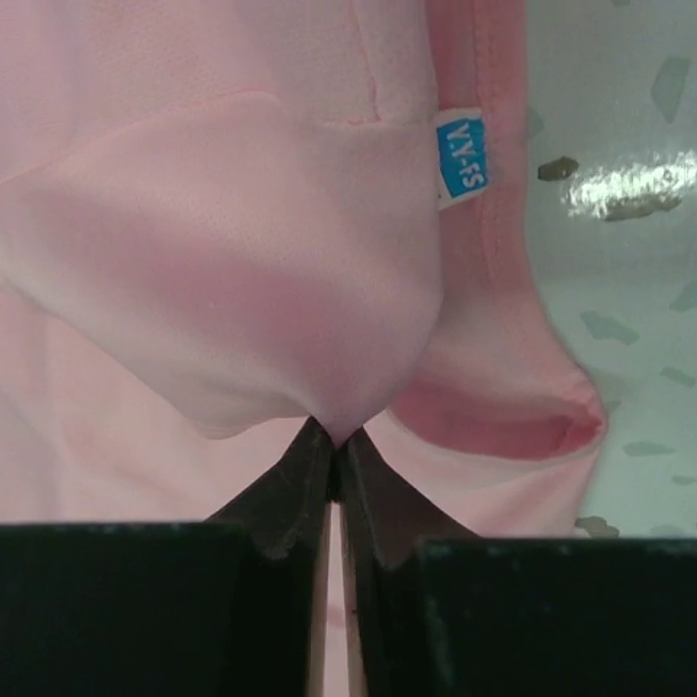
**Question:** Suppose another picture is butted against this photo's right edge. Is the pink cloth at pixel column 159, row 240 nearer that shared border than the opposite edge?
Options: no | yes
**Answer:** no

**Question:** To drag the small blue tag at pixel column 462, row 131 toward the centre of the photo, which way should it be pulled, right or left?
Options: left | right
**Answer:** left

